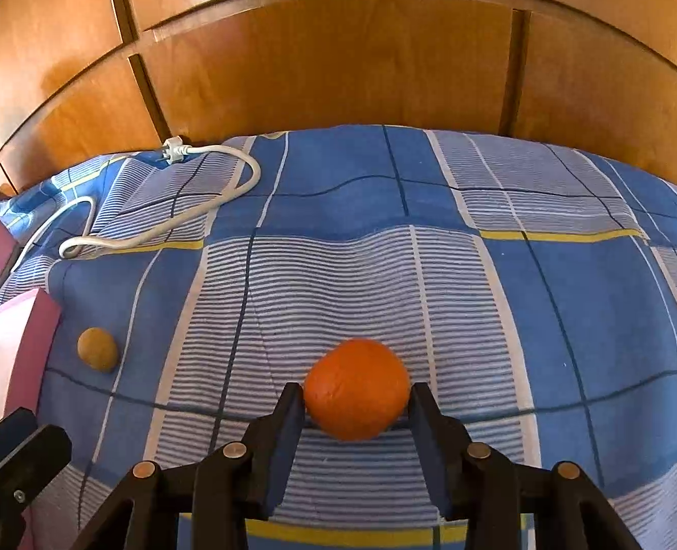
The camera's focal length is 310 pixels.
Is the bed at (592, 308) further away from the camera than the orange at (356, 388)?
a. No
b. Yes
b
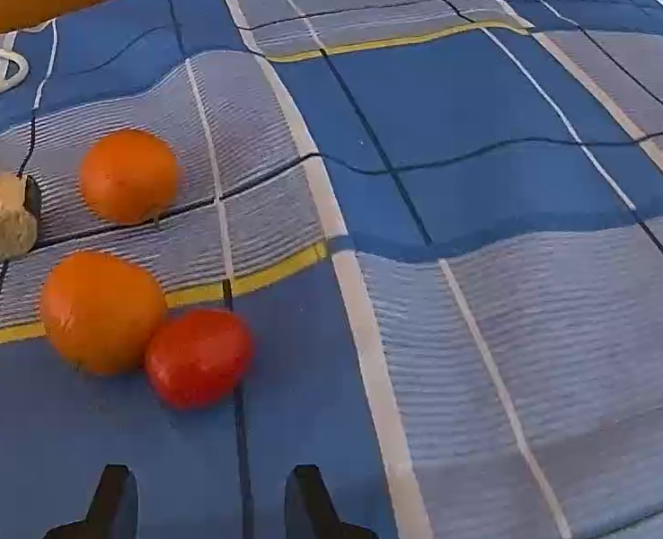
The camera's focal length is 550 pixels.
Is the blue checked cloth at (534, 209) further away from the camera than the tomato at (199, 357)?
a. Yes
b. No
a
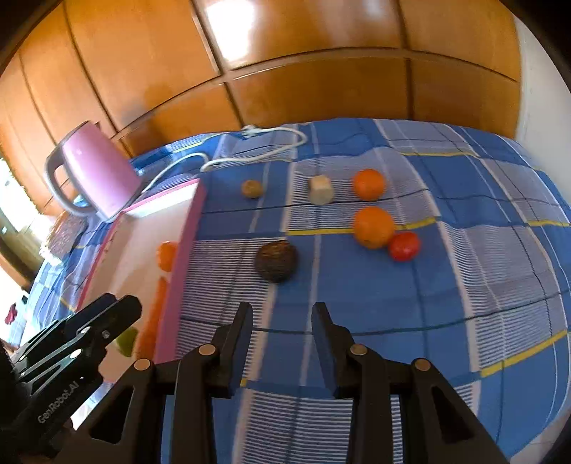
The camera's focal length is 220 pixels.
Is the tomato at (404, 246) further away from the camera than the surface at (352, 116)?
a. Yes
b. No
b
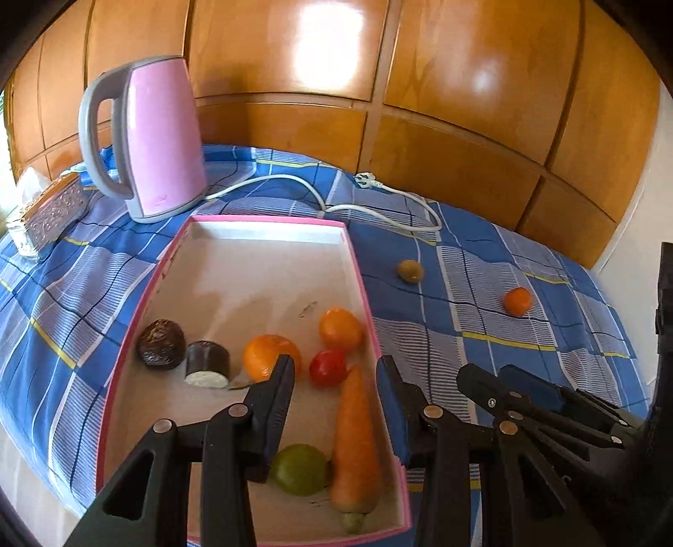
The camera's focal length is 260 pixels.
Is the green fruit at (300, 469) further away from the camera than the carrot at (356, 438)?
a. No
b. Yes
a
